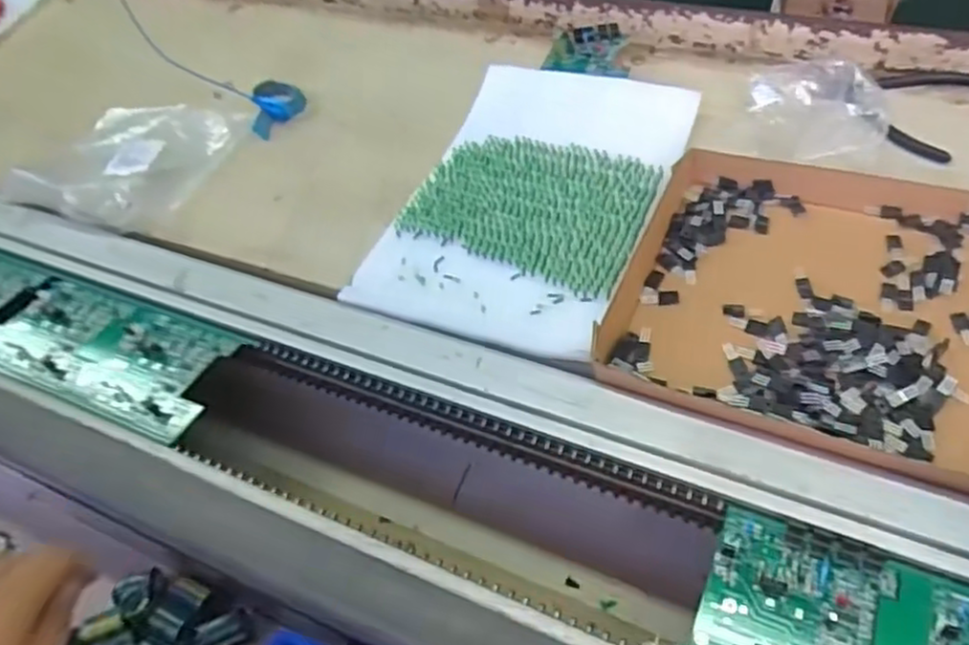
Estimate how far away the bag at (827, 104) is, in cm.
61.9
